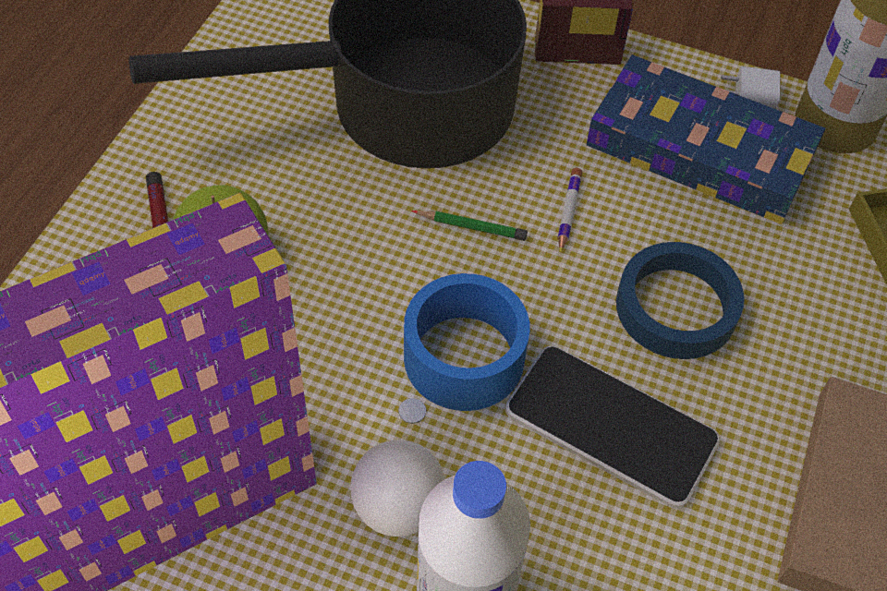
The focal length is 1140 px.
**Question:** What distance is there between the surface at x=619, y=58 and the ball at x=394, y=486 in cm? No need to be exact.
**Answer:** ~52 centimeters

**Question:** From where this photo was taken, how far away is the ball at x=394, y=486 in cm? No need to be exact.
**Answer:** ~77 centimeters

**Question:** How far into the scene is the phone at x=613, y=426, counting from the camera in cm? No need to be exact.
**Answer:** ~86 centimeters

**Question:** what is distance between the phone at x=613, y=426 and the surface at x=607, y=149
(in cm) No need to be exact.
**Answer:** ~28 centimeters

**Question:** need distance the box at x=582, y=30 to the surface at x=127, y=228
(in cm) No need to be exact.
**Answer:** ~45 centimeters

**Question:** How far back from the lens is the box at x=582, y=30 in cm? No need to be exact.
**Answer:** ~106 centimeters

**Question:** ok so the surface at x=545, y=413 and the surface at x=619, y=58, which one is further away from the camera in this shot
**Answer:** the surface at x=619, y=58

